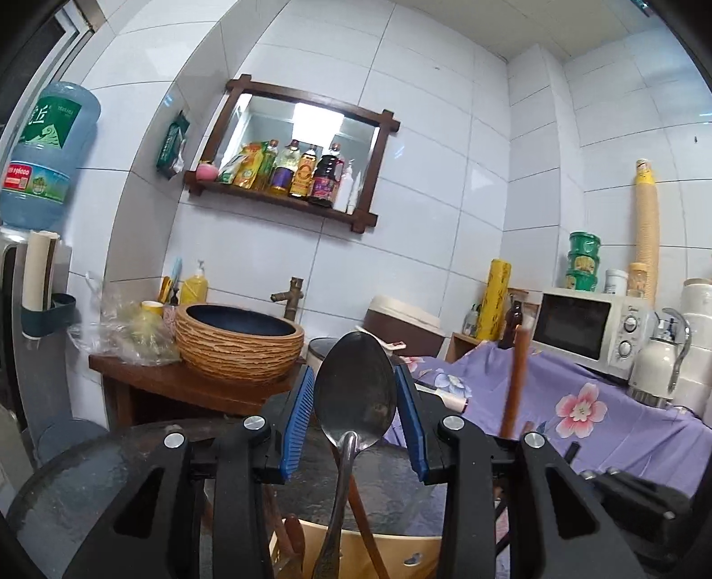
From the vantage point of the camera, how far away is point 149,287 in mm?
792

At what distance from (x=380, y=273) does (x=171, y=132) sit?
3.105ft

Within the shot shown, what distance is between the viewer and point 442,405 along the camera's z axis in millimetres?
88

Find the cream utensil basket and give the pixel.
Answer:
(357, 557)

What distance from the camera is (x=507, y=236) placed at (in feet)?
4.091

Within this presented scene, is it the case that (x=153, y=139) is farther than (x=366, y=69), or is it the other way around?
(x=366, y=69)

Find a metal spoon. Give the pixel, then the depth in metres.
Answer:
[353,393], 0.108 metres

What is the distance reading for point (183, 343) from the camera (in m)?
0.585

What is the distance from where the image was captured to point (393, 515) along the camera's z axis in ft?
1.004

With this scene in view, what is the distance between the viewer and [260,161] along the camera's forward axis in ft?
2.893

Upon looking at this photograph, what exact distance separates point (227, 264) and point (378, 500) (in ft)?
3.007

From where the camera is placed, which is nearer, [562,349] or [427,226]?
[562,349]

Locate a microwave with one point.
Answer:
(589, 325)

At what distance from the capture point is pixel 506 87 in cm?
127.0

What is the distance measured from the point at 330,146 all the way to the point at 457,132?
0.705 m

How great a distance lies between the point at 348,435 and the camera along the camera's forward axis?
0.335 ft

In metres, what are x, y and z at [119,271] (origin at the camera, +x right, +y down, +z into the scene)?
(-0.677, -0.061, 0.572)

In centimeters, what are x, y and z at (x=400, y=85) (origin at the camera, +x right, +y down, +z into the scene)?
(22.1, -101.7, 108.7)

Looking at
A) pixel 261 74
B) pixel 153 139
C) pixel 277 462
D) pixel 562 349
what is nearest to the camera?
pixel 277 462

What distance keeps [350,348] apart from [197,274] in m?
0.972
